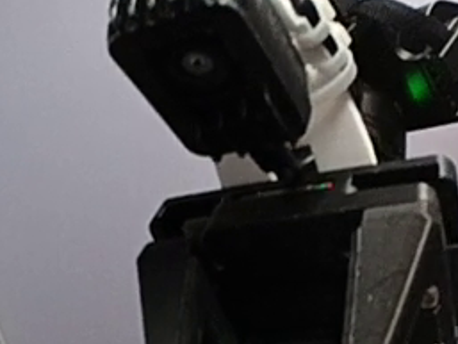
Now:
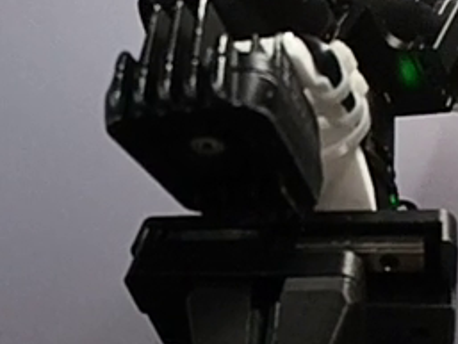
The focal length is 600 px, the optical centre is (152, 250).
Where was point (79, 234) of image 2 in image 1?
[120, 271]
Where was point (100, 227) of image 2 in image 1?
hidden
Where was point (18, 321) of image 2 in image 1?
out of view
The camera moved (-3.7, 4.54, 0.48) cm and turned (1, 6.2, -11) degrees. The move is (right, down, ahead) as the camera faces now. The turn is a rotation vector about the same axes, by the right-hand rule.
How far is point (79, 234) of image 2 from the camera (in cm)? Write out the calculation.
Match in image 1: (120, 271)
Lens distortion: small
With the camera's turn undone = (120, 271) rotated by (-1, -6.2, 11) degrees = (50, 269)
Shift in y = 269 - 234 = 35 px
Pixels from centre = 269 - 250 = 19 px
Depth = (focal length * move down - pixels from centre * move ahead) / shift = (600 * 4.54 - 19 * 0.48) / 35 = (2724 - 9.12) / 35 = 2714.88 / 35 = 77.6 cm
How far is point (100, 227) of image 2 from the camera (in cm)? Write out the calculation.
Match in image 1: hidden, so can't triangulate
Estimated depth ~ 74.8 cm
